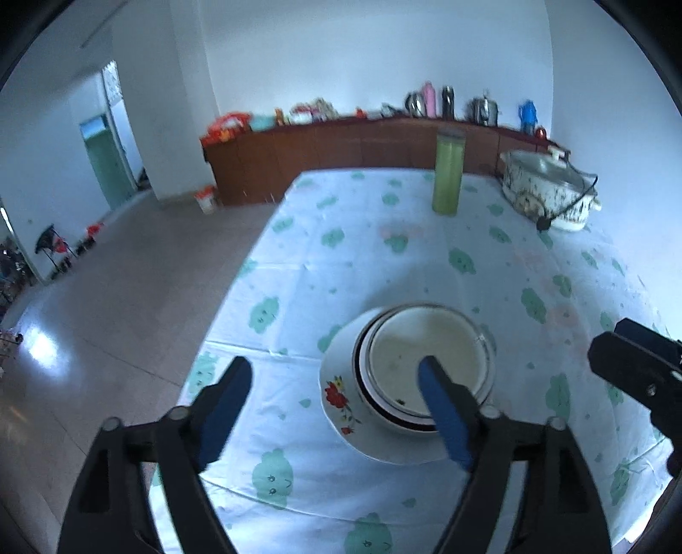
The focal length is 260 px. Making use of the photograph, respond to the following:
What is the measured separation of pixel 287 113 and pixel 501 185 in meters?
2.335

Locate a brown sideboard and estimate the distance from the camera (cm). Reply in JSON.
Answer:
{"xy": [341, 144], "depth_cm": 199.6}

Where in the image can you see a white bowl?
(421, 349)

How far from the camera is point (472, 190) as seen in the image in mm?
600

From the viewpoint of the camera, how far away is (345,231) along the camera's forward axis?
0.499 m

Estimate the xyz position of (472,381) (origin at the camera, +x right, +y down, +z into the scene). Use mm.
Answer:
(115, 74, 187)

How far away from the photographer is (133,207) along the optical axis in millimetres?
3568

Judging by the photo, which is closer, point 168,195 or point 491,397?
point 491,397

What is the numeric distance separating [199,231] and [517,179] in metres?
2.609

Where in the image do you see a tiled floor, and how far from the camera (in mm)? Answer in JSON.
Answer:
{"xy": [127, 298], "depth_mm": 1757}

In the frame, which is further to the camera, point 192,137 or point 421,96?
point 192,137

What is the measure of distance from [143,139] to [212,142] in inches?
65.71

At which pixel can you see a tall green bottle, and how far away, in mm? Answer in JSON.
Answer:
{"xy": [448, 174], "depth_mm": 454}

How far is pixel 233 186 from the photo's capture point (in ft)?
8.046

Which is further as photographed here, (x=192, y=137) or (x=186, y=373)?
(x=192, y=137)

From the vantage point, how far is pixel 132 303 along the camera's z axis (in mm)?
1699

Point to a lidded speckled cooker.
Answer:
(550,187)

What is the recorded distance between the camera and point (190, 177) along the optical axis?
9.375 ft

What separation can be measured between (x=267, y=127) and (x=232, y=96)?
28.49 inches

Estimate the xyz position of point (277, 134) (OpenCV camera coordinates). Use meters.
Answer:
(-0.508, -1.419, 1.999)

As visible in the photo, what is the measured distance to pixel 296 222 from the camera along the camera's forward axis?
0.547m

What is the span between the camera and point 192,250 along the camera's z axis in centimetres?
209.1

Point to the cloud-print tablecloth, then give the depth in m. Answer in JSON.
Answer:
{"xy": [383, 264], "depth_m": 0.417}
